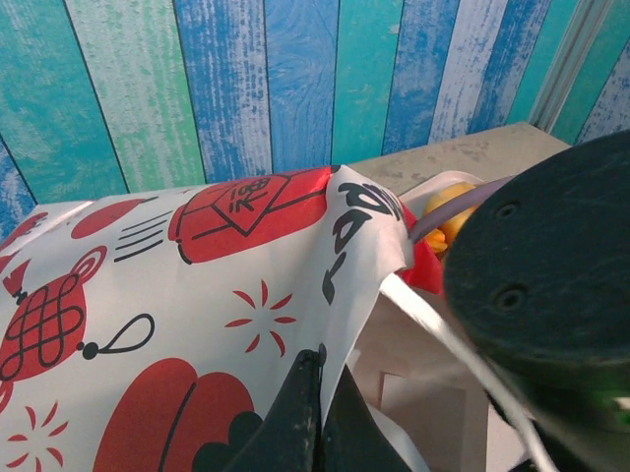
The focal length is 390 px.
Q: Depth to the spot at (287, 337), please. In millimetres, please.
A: approx. 119 mm
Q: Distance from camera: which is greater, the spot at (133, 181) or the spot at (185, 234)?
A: the spot at (133, 181)
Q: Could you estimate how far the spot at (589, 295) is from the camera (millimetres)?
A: approx. 63 mm
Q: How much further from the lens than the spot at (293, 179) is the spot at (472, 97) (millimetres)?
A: approx. 514 mm
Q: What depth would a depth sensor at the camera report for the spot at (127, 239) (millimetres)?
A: approx. 155 mm
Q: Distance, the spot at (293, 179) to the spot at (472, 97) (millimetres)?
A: approx. 620 mm
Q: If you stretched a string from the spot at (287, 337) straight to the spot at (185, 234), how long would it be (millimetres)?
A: approx. 57 mm
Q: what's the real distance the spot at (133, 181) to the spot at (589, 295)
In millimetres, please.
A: approx. 490 mm
